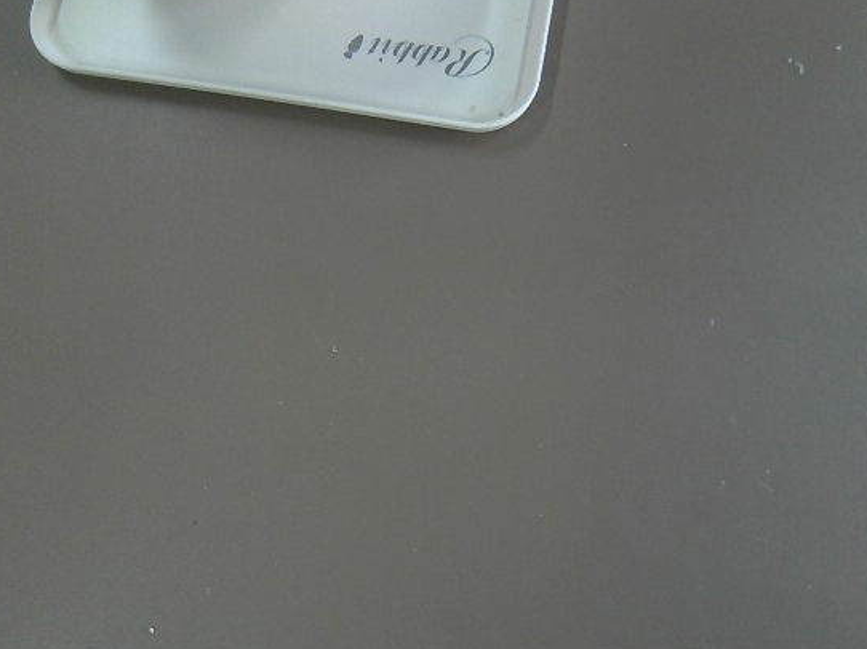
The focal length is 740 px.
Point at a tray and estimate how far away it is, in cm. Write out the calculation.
Position in the image: (298, 37)
Endpoints: (35, 48), (546, 48)
Span in pixels = 546 − 35 = 511 px
True span ≈ 30.1 cm
Depth = focal length × true span ÷ span in pixels = 740 × 30.1 ÷ 511 = 43.6 cm
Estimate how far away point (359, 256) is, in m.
0.42
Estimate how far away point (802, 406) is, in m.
0.40
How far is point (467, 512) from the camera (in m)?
0.40
